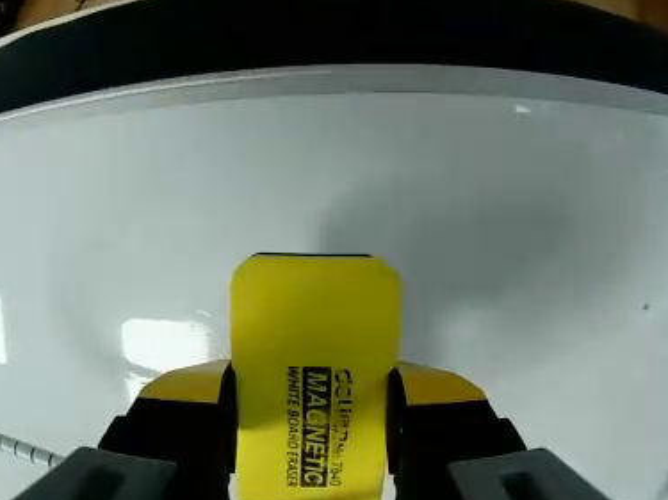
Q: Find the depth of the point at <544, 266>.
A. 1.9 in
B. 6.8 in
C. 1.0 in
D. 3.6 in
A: B
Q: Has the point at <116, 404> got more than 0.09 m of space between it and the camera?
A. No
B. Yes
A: B
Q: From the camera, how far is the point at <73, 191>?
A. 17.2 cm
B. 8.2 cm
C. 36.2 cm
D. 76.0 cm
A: A
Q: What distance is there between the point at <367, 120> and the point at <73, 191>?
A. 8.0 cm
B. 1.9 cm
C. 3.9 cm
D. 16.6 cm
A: D
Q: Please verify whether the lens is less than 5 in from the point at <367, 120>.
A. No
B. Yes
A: A
